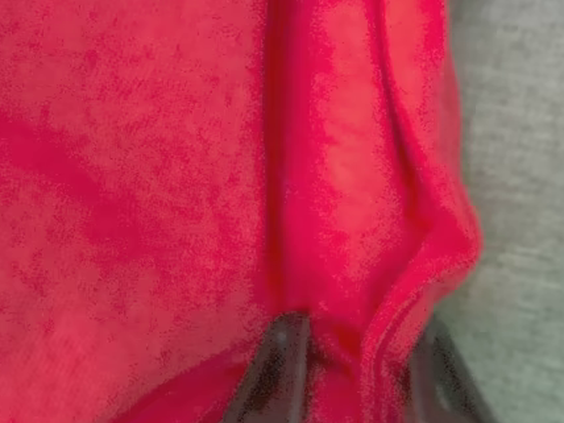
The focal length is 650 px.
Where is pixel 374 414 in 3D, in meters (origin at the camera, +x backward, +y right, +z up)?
(-0.086, 0.013, -0.028)

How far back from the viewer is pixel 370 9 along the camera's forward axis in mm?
92

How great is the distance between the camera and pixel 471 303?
0.091m

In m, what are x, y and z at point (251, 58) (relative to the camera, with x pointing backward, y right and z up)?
(-0.102, -0.004, 0.023)

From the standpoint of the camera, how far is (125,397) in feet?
0.342

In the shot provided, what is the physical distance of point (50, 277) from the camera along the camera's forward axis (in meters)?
0.110

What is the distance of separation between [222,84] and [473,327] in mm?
53

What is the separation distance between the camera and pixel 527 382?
0.088m

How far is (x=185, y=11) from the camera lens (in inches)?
4.11

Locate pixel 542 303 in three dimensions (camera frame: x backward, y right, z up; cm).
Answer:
(-8.9, 3.7, -1.3)

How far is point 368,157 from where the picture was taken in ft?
0.296

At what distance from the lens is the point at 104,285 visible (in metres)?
0.107

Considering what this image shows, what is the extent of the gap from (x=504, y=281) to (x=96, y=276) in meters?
0.064

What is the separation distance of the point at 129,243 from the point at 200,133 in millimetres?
21

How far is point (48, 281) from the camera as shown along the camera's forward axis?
0.110 meters

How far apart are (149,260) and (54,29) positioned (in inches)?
1.57

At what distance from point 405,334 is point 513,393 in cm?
2.0
